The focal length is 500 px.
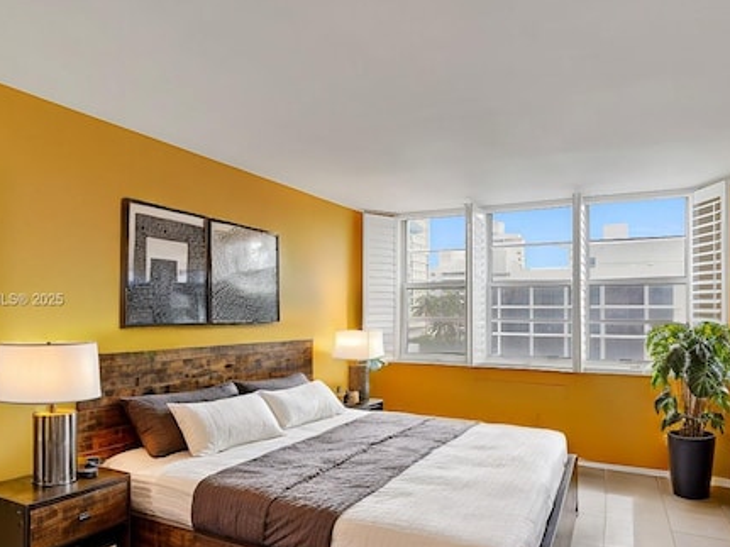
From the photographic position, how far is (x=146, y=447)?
298 cm

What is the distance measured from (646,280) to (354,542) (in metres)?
3.83

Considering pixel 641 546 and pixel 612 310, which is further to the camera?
pixel 612 310

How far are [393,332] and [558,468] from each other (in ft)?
9.61

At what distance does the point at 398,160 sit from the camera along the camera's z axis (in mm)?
3787

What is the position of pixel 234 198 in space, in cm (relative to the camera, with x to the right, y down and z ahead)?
(-102, -58, 409)

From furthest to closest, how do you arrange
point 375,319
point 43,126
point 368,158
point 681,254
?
point 375,319, point 681,254, point 368,158, point 43,126

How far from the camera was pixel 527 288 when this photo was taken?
5119mm

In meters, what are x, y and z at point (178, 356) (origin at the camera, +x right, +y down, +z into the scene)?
(-1.28, 0.58, 3.55)

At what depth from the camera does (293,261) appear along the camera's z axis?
4.71m

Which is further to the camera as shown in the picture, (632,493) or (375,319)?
(375,319)

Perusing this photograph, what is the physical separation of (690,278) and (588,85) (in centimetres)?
275

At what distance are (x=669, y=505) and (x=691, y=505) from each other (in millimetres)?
164

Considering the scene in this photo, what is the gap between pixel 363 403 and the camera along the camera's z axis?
4.71m

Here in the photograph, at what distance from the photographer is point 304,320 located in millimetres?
4810

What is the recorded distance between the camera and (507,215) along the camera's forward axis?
17.3ft

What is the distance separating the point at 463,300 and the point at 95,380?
12.2 ft

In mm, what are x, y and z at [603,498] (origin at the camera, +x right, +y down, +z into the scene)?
(1865, 1759, 3728)

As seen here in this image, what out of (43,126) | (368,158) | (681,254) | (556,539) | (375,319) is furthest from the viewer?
(375,319)

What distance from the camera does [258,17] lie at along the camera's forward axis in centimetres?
203

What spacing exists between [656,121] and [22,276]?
3.62 m

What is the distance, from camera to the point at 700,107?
8.83 ft
